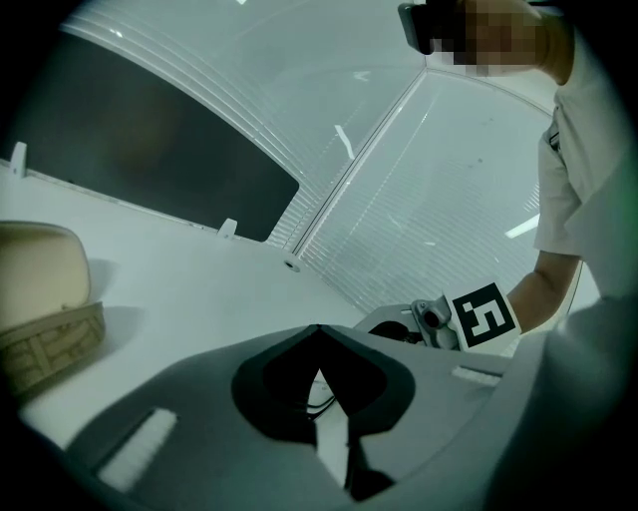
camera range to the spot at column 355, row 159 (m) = 0.609
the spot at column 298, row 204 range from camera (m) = 0.563
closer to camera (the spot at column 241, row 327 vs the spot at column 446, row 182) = spot at column 241, row 327
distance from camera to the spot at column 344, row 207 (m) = 0.645
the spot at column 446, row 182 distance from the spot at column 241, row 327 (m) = 0.761
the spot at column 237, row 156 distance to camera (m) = 0.285
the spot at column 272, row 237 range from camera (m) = 0.566
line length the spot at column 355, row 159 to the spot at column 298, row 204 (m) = 0.343
